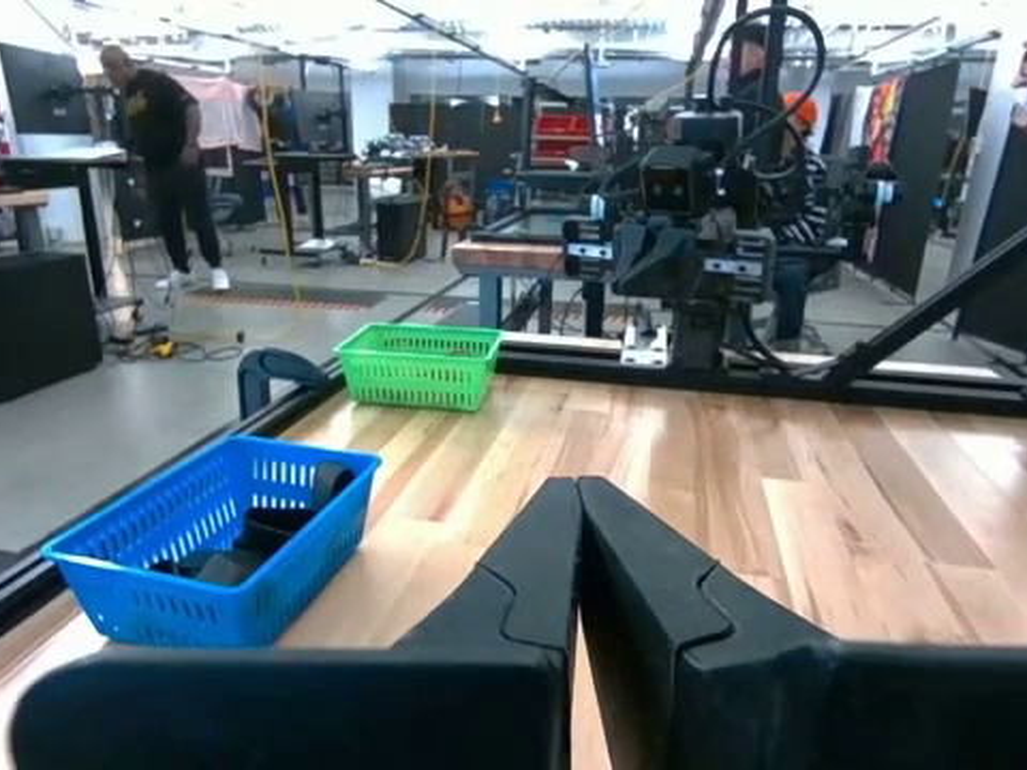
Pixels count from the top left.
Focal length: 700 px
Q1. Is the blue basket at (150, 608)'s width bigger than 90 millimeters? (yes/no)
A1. yes

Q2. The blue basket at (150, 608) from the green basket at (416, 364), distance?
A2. The distance of the blue basket at (150, 608) from the green basket at (416, 364) is about 356 millimeters.

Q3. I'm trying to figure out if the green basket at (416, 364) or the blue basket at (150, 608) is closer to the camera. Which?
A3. Comparing how far the green basket at (416, 364) and the blue basket at (150, 608) are from the camera, the nearer is the blue basket.

